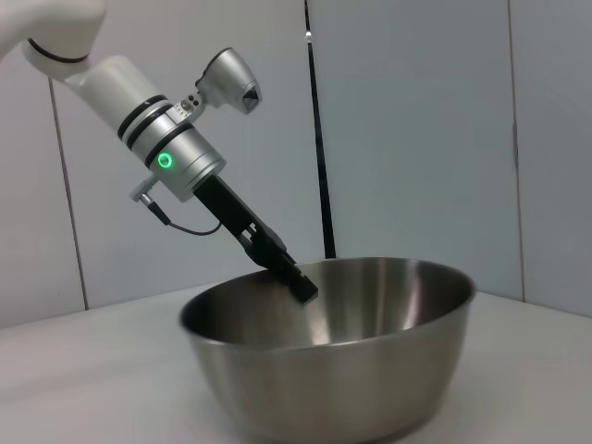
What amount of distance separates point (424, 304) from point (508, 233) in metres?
0.23

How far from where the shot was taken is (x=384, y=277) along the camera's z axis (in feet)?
1.63

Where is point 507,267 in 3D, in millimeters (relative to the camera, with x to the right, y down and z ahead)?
(239, 52, 658)

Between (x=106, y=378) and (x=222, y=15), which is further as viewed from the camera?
(x=222, y=15)

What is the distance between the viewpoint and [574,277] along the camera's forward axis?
0.58 metres

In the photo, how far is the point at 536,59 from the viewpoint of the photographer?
571mm

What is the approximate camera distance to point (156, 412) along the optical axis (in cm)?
46.0

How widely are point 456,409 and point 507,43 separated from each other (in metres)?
0.39

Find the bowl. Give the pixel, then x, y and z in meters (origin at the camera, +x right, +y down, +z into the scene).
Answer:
(342,370), at (0.023, 0.085, 0.323)

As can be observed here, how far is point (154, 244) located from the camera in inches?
33.92

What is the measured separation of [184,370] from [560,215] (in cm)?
40.9

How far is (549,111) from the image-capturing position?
56.9cm

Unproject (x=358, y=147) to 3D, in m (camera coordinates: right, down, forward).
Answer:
(0.087, -0.118, 0.871)

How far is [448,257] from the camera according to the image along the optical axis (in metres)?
0.74

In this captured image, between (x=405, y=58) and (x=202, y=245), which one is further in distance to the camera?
(x=202, y=245)

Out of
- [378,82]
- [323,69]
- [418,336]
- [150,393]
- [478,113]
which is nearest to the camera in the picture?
[418,336]

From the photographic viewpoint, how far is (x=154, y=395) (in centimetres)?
49.3

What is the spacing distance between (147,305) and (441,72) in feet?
1.68
